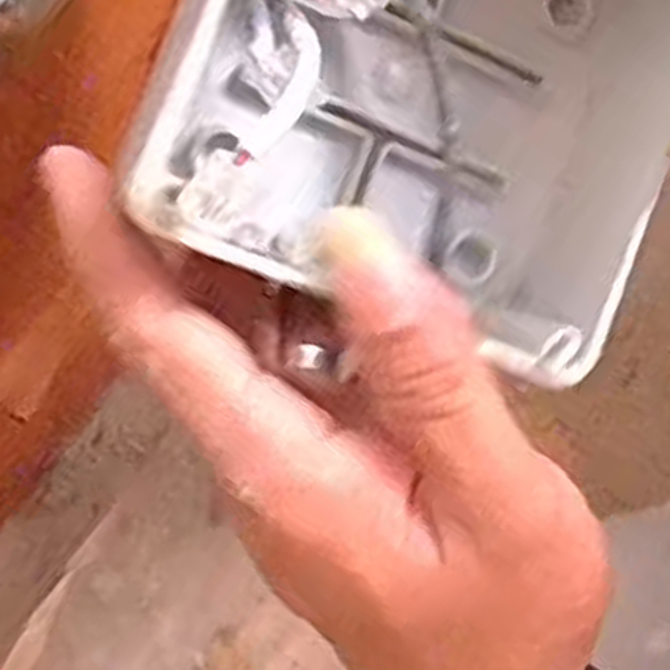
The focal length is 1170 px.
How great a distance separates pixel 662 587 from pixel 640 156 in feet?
0.82

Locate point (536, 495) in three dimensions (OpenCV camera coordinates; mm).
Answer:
(41, 32, 234)

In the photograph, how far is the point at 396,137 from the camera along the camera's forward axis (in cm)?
26.7

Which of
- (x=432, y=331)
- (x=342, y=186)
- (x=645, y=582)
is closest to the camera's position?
(x=432, y=331)

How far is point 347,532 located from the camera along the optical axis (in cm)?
22.9

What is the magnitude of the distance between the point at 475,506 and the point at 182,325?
0.223 ft

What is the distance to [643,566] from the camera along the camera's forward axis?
48.2 centimetres

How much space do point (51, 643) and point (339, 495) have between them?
0.30 metres

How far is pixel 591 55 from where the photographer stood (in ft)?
0.92

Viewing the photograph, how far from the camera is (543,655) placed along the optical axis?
23.9 cm

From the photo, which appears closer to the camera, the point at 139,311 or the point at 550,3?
the point at 139,311

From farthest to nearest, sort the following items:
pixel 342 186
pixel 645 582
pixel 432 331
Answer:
pixel 645 582 > pixel 342 186 > pixel 432 331

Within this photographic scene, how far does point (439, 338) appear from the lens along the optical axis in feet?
0.74

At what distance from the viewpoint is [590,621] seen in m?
0.24

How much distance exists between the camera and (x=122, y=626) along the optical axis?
19.41 inches

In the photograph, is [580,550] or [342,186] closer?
[580,550]

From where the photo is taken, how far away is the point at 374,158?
0.880 feet

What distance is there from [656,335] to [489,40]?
27.4cm

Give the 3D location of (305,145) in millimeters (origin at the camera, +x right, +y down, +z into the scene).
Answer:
(-7, -42, 262)

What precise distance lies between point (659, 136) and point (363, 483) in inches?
4.79

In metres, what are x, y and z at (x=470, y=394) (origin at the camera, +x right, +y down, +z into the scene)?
(0.026, 0.012, 0.226)

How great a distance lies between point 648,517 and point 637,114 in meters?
0.25

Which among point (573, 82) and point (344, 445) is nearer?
point (344, 445)
